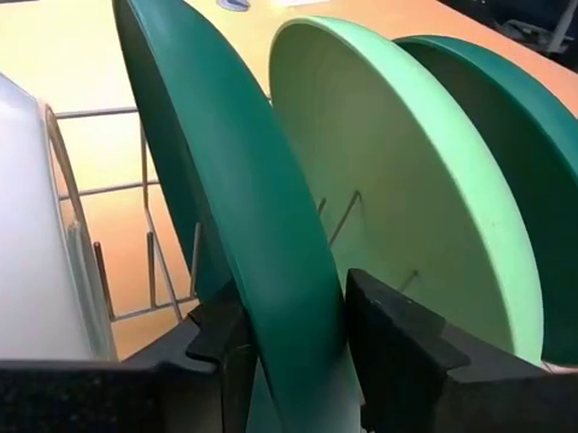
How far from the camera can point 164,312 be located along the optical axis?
13.22 inches

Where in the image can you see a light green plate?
(410, 206)

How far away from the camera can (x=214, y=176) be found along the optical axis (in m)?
0.081

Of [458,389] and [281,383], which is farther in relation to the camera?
[281,383]

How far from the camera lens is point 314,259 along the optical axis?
0.089 m

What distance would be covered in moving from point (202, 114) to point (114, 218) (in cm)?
34.4

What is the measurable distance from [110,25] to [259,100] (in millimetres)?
696

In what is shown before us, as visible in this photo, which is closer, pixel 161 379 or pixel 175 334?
pixel 161 379

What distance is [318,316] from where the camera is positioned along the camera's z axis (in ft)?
0.289

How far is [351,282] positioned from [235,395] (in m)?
0.041

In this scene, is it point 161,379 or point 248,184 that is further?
point 248,184

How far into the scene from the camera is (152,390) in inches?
1.33

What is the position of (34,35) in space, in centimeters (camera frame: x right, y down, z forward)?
(-39.8, -28.4, 57.3)

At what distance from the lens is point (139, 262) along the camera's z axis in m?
0.360

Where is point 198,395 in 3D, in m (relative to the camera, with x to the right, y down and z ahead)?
(-0.011, 0.022, 0.046)

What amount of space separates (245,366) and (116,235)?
1.106ft

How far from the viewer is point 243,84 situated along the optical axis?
92 mm

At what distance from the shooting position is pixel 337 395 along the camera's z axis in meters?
0.093

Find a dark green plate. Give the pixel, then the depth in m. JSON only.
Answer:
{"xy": [216, 156], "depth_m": 0.082}
